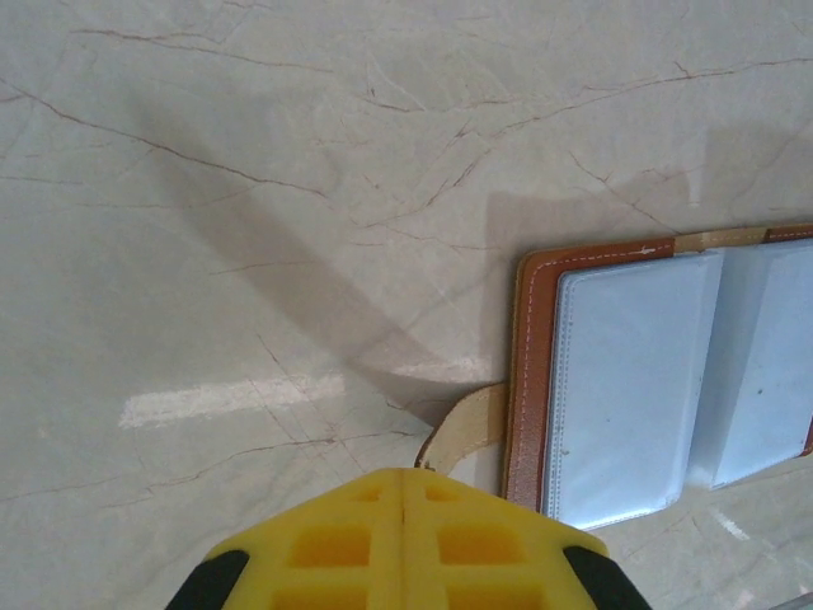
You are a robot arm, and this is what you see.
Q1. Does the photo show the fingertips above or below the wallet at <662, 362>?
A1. below

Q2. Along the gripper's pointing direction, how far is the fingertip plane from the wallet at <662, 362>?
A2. about 6.8 centimetres

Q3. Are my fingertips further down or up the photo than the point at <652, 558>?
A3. up

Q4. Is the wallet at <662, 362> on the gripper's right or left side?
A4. right

